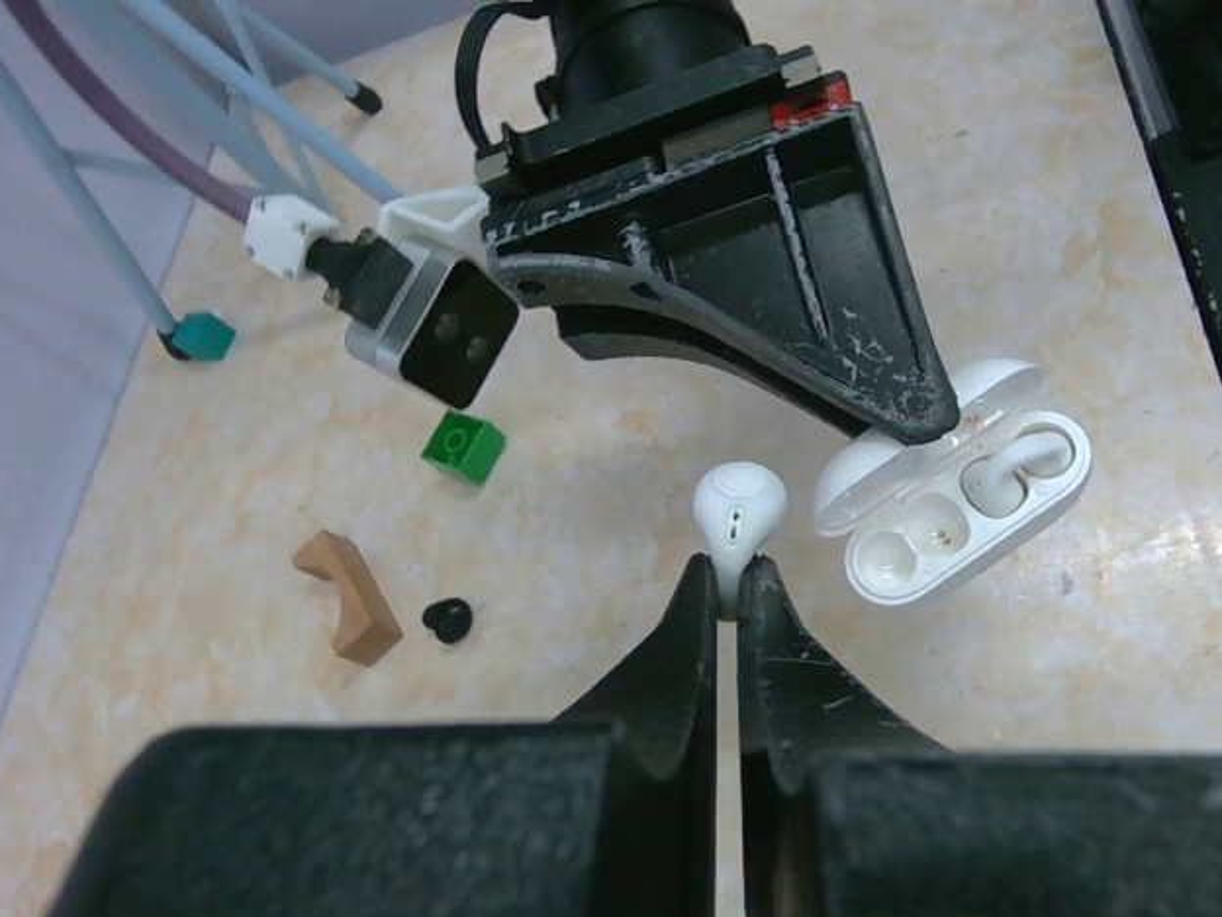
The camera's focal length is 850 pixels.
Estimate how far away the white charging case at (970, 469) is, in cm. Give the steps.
Real size: about 6.1 cm
Endpoints: (845, 557), (1052, 413)
Size in pixels = sqrt((1052 - 845)^2 + (557 - 413)^2) = 252 px
Distance from the camera = focal length * real size / size in pixels = 850 * 6.1 / 252 = 20.6 cm
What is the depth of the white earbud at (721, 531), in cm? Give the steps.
Real size: about 1.2 cm
Endpoints: (693, 518), (760, 550)
Size in pixels = sqrt((760 - 693)^2 + (550 - 518)^2) = 74 px
Distance from the camera = focal length * real size / size in pixels = 850 * 1.2 / 74 = 13.8 cm
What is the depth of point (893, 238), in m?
0.196
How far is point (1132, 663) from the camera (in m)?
0.324
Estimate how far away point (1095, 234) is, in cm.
41.1
